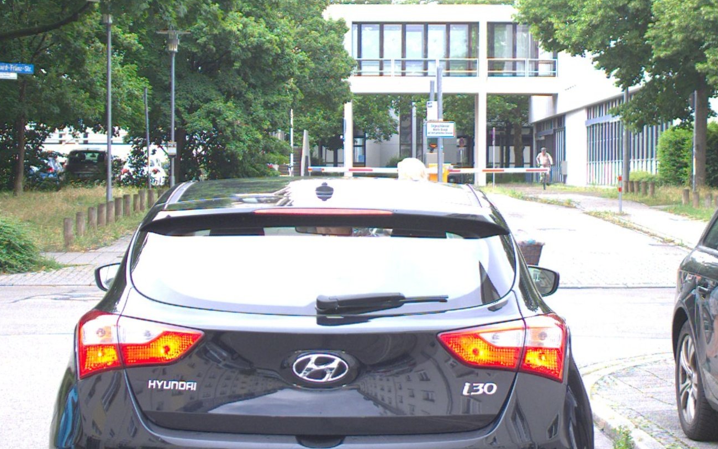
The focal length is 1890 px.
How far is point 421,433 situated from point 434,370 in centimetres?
20

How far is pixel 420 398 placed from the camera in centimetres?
563

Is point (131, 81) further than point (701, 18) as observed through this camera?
Yes

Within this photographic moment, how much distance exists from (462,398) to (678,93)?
4939 cm

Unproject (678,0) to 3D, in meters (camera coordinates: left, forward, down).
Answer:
(-7.80, 46.22, -5.43)

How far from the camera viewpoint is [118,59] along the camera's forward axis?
171 feet

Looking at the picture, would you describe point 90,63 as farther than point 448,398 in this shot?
Yes

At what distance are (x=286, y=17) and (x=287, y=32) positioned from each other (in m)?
1.46

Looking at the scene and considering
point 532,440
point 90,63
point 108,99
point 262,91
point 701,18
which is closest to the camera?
point 532,440

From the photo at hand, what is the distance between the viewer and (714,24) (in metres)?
44.3

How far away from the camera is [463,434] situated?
18.7 ft

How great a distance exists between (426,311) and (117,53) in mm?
46099

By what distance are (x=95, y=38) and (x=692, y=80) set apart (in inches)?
657

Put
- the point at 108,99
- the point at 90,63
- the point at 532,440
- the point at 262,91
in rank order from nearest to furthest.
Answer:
the point at 532,440 → the point at 90,63 → the point at 108,99 → the point at 262,91

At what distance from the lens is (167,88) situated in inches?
2292

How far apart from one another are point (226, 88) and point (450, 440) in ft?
173

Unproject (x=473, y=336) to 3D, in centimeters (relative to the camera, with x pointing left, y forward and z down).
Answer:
(-35, 581, 34)

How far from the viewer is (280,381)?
5660 millimetres

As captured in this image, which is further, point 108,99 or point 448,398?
point 108,99

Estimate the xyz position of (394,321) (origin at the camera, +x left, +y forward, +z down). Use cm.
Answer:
(-11, 577, 29)

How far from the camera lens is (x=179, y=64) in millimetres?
57780

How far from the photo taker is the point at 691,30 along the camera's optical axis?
4616 centimetres

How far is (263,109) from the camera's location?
5892 centimetres
